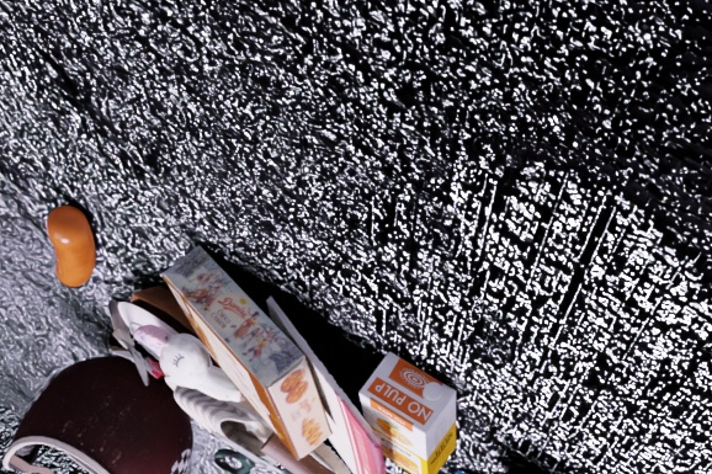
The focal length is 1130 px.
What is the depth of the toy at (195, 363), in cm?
107.1
